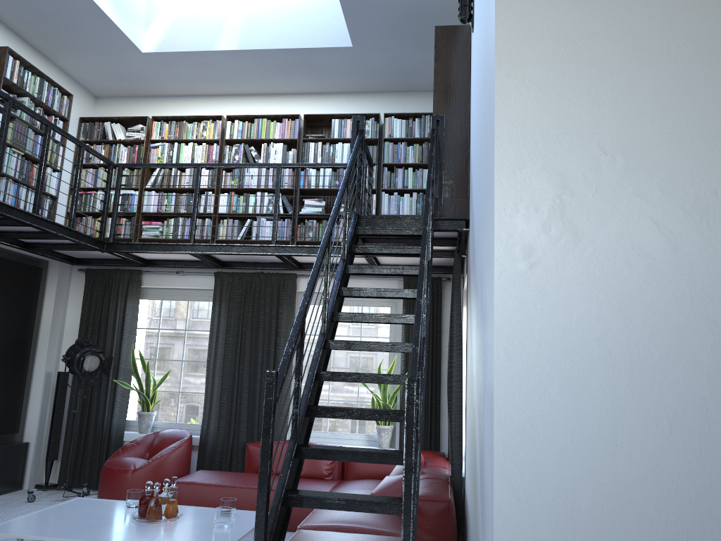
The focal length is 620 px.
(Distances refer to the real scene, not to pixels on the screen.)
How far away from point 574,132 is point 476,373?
1.49 metres

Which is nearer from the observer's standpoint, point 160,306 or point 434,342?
point 434,342

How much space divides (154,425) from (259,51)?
4183 millimetres

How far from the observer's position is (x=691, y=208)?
1.98 metres

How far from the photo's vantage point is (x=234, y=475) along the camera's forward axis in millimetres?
5743

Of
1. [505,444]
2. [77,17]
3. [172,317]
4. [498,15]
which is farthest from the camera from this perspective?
[172,317]

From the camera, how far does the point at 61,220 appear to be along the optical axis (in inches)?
277

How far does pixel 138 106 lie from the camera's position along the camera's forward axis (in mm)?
7591

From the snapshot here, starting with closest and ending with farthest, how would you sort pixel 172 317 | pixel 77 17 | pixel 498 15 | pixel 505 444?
pixel 505 444
pixel 498 15
pixel 77 17
pixel 172 317

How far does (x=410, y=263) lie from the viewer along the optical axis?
6585mm

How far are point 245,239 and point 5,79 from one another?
269 centimetres

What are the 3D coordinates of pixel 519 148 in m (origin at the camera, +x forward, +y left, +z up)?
(2.09, -0.54, 0.33)

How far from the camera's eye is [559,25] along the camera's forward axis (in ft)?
7.10

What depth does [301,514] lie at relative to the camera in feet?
17.5

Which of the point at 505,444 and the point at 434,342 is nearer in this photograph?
the point at 505,444

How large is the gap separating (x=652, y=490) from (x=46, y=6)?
20.2ft

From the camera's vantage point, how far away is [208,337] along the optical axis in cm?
703

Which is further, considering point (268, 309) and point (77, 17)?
point (268, 309)

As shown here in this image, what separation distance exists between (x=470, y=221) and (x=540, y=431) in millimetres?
2632

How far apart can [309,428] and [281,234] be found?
3737 millimetres

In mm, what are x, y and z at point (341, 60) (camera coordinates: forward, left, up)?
(6500, 194, 1922)

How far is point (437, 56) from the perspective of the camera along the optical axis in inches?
198

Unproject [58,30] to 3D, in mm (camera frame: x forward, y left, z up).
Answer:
(6158, 2985, 2119)
